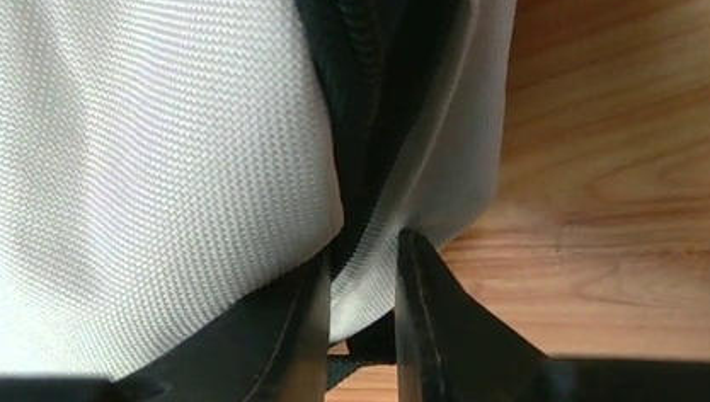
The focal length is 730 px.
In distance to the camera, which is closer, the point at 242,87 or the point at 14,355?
the point at 242,87

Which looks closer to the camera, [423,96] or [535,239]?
[423,96]

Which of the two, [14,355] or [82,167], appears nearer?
[82,167]

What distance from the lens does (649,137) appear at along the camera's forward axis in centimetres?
12.5

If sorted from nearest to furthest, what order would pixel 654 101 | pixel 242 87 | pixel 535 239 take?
pixel 242 87, pixel 654 101, pixel 535 239

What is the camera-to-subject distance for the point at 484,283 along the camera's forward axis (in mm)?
168

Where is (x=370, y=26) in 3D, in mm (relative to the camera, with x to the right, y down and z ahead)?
(2, -23, 96)

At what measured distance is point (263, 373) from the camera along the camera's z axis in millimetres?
80

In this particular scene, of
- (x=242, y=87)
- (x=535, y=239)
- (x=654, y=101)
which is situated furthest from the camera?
(x=535, y=239)

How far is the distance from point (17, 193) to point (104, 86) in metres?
0.029

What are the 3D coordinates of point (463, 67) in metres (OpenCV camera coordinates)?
(0.018, -0.022, 0.119)

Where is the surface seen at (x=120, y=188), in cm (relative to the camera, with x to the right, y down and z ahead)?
(-3.8, -0.2, 11.8)

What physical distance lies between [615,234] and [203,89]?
0.082m

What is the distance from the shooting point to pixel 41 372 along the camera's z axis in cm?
14.9

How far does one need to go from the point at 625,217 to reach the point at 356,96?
0.063 metres

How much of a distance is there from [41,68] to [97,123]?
0.014 meters

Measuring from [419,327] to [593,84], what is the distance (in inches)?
2.33

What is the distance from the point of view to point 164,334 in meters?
0.123

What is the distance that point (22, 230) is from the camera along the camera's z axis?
0.133 m

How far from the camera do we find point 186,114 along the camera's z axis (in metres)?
0.106

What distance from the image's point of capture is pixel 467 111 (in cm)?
12.7

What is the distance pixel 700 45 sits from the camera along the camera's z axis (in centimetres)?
11.2

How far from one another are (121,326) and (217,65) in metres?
0.053
